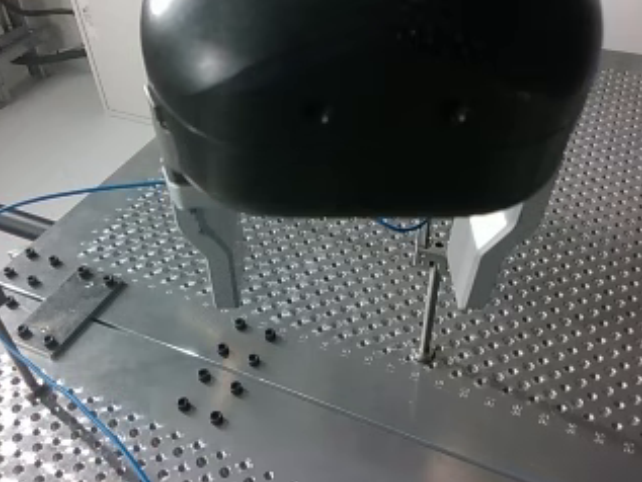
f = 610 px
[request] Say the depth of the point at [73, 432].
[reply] 0.467 m
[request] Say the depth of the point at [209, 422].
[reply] 0.471 m
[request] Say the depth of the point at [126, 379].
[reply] 0.503 m
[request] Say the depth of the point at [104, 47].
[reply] 1.975 m
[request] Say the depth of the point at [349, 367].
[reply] 0.507 m
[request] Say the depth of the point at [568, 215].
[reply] 0.646 m
